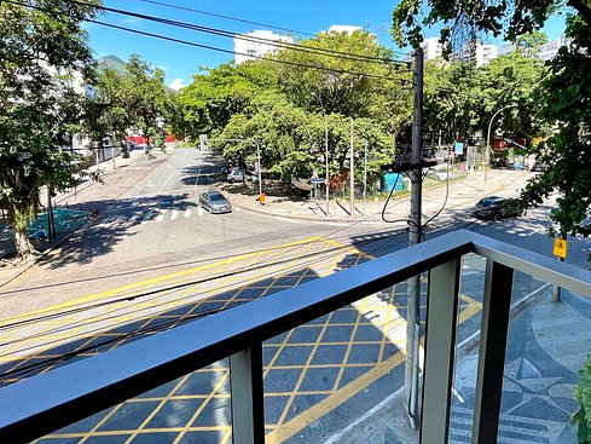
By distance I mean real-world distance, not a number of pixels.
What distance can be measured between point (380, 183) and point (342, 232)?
5.74 meters

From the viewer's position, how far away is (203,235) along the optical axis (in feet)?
39.0

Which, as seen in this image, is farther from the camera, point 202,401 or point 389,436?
point 389,436

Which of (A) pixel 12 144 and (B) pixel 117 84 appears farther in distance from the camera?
(B) pixel 117 84

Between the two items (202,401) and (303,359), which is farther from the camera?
(303,359)

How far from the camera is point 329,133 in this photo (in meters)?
13.6

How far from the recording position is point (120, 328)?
6896 mm

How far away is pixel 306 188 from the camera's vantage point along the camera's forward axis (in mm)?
16747

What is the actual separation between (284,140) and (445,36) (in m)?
10.5

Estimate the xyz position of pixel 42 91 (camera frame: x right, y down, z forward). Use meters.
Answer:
(-5.53, -2.94, 8.79)

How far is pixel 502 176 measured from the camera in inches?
788

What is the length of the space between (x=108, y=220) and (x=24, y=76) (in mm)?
6490

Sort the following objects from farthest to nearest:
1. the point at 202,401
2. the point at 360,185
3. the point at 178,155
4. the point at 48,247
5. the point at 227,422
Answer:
the point at 178,155 > the point at 360,185 > the point at 48,247 > the point at 202,401 > the point at 227,422

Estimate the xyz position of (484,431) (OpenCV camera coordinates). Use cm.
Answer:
(59, 64, 120)

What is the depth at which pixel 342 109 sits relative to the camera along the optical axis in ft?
54.8

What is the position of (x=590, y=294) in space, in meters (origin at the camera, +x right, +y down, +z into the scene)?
(0.63, 0.15, 0.78)

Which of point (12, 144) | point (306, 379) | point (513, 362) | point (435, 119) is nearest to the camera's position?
point (513, 362)

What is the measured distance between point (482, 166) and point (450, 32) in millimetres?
19712

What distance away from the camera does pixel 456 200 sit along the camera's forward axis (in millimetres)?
15193

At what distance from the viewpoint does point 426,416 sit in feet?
4.06

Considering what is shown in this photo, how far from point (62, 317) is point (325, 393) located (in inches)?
205

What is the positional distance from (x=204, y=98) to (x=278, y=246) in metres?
10.7

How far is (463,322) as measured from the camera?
1058 millimetres
